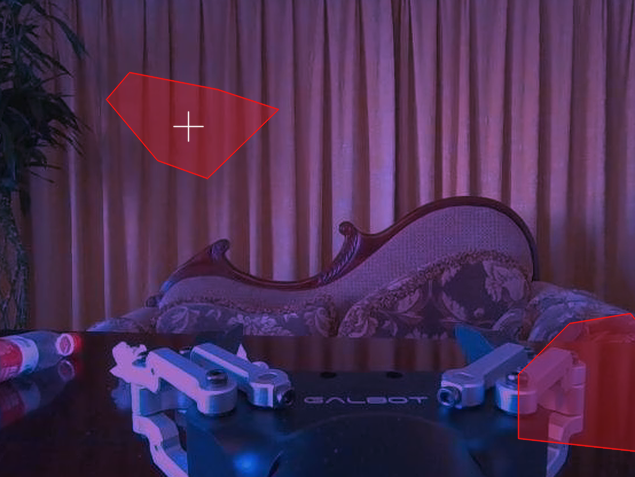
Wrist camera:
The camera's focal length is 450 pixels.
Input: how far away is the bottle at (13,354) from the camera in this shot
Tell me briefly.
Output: Maybe 0.59 m.
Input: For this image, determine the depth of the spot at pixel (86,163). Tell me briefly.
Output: It's roughly 2.63 m from the lens.
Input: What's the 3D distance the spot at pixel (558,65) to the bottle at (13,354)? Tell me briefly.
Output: Around 2.68 m, point to point.
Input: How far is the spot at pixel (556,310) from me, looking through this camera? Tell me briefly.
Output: I'd estimate 1.21 m.
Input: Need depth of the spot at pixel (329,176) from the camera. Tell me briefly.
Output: About 2.49 m from the camera.
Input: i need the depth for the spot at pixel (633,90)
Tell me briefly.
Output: Its depth is about 2.33 m.
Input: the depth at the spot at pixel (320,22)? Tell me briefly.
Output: The spot at pixel (320,22) sits about 2.44 m away.
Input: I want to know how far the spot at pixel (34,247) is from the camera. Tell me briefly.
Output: I'd say 2.68 m.
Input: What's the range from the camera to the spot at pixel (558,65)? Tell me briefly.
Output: The depth is 2.35 m.
